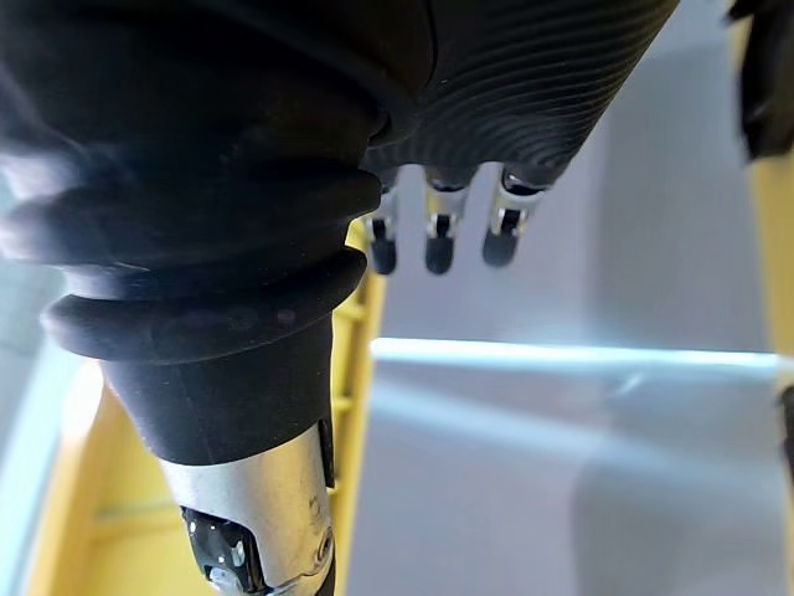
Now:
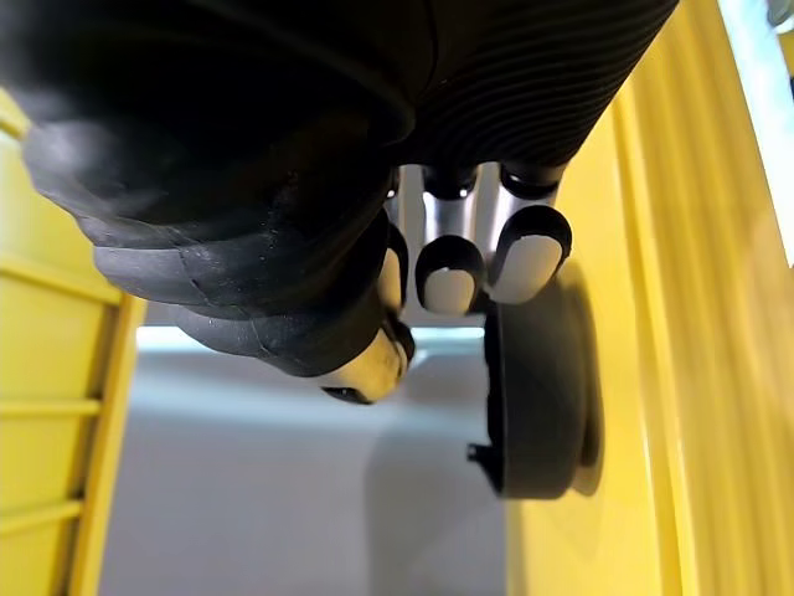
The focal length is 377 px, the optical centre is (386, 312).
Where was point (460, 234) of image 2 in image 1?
moved
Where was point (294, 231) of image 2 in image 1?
on the gripper
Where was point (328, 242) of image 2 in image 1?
on the gripper
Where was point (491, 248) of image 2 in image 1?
moved
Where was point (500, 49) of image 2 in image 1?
on the gripper
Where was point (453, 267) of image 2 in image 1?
moved
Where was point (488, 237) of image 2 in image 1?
moved
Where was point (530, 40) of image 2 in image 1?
on the gripper
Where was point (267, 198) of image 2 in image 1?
on the gripper
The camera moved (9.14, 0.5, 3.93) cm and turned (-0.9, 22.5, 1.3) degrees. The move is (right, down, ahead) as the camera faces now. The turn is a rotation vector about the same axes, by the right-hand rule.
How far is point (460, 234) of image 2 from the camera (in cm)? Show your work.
Same point in image 1: it moved, so can't triangulate
Estimated depth: about 12.6 cm
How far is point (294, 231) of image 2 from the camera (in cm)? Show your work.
Same point in image 1: it moves with the camera, so can't triangulate
Estimated depth: about 6.0 cm
